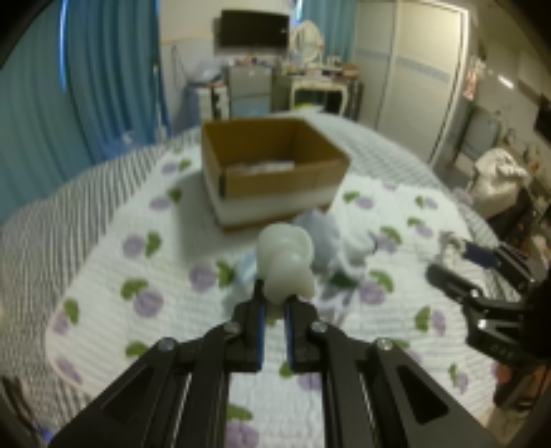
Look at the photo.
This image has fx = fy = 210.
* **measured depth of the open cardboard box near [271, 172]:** 26.3 cm
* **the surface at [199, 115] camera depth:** 149.9 cm
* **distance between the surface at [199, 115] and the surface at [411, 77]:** 216.9 cm
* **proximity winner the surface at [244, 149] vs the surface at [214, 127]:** the surface at [214, 127]
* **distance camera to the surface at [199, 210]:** 35.1 cm
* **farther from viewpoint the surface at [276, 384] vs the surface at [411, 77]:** the surface at [411, 77]
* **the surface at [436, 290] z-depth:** 27.0 cm
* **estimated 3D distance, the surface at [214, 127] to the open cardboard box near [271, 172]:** 18.6 cm
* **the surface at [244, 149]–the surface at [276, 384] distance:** 41.5 cm
